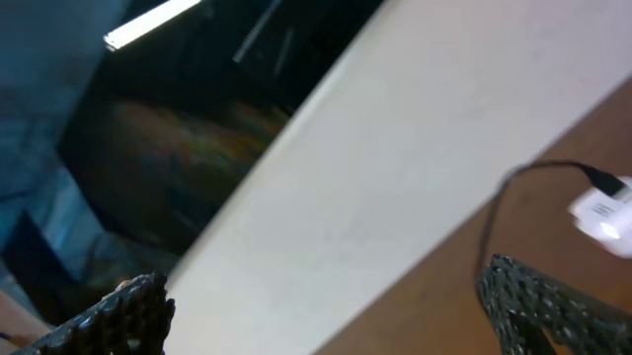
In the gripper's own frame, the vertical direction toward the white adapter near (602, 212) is down.
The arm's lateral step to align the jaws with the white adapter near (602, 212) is 26.5 centimeters right.
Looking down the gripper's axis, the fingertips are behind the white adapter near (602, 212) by 18.1 centimeters.
